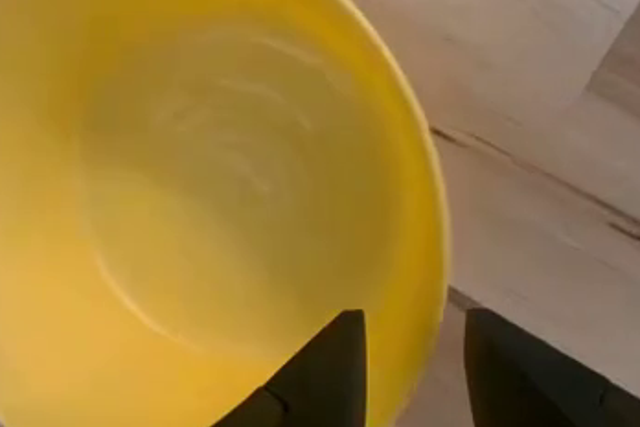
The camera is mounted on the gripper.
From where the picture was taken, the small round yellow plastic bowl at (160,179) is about 15.6 centimeters away.
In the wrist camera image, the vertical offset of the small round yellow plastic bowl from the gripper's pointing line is 1.4 centimeters up.
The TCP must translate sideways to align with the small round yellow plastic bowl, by 6.5 centimeters left.
